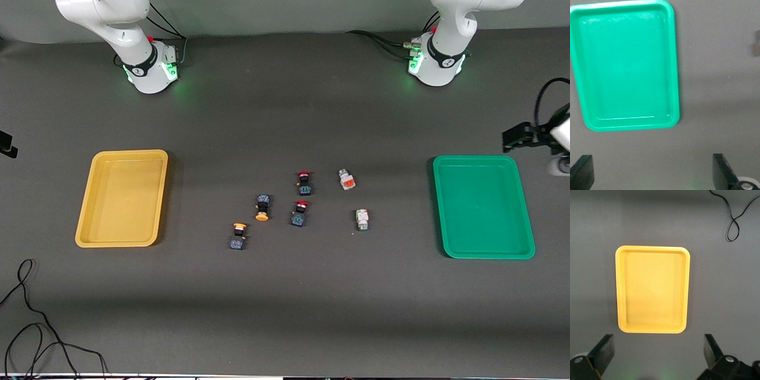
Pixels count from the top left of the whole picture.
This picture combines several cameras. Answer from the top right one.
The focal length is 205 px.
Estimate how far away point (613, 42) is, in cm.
52.6
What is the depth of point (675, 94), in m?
0.54
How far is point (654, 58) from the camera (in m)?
0.54
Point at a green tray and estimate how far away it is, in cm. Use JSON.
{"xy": [623, 64], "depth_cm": 54.2}
